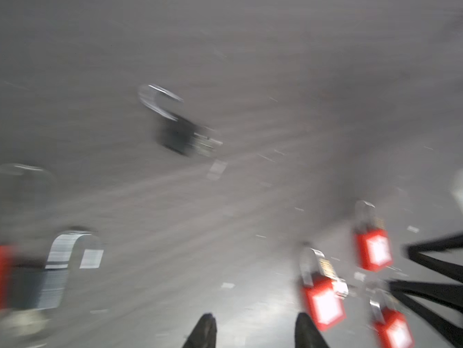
Query: If someone at the camera is told to take the rightmost of the two, which do they pick, the dark lock seen at x=38, y=281 or the small black padlock seen at x=180, y=130?
Result: the small black padlock
Query: Putting the small black padlock seen at x=180, y=130 into the spot the dark lock seen at x=38, y=281 currently occupies means moving it which way in the image, left or right?
Result: left
Query: Moving your eyes downward from the top of the picture, which do you hit first: the dark lock seen at x=38, y=281 or the small black padlock seen at x=180, y=130?
Result: the small black padlock
